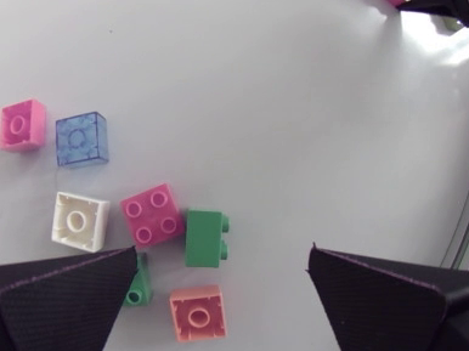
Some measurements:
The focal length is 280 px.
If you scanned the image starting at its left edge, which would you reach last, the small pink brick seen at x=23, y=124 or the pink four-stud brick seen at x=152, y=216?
the pink four-stud brick
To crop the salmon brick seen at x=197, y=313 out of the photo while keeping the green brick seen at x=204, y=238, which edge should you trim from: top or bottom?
bottom
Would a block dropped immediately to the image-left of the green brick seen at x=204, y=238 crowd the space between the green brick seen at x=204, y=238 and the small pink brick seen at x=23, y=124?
yes
